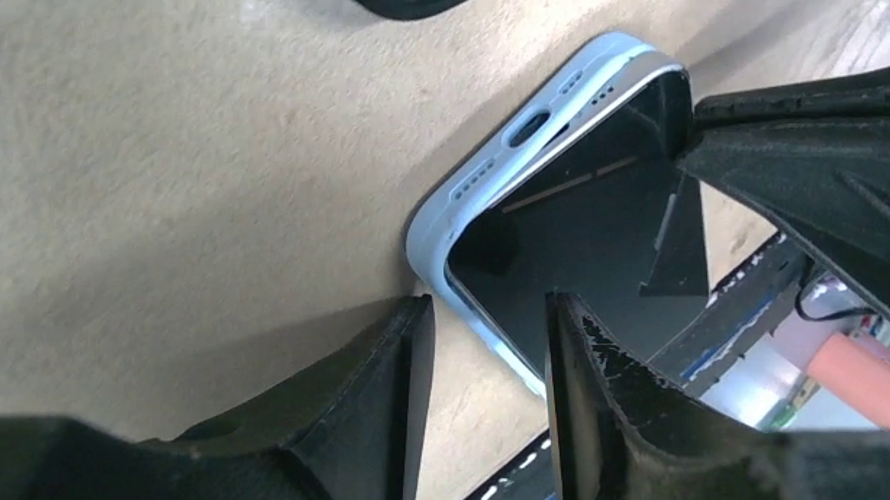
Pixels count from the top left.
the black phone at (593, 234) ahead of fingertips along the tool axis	0.021 metres
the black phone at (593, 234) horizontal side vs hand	right
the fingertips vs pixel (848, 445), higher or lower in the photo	higher
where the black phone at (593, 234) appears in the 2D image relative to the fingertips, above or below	above
